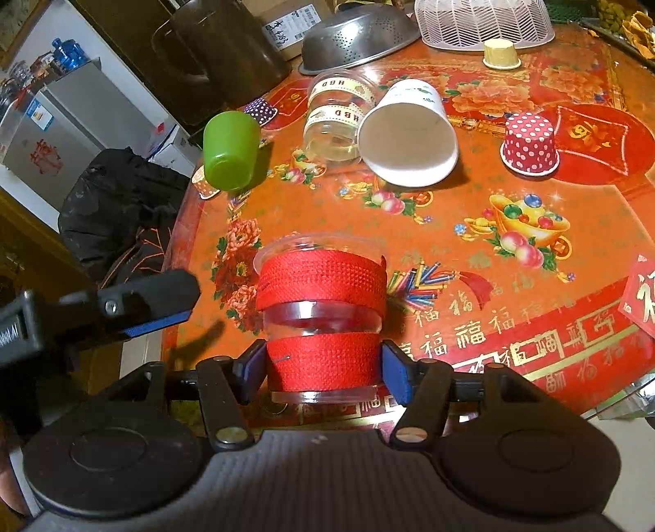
In three-dimensional space, how far apart are the spot at pixel (279,357) and the glossy orange floral tablecloth seen at (512,262)?
14.8 centimeters.
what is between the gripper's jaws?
a clear plastic container with red bands around it is between the jaws.
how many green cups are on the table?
there is one green cup on the table.
Measure the spot at pixel (349,69) to the spot at pixel (356,330), straight line.
45.5 centimeters.
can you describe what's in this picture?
a black gripper is around a clear container with red bands on a table with an orange floral cover, with cups, a metal colander, a white basket and a dark jug further back.
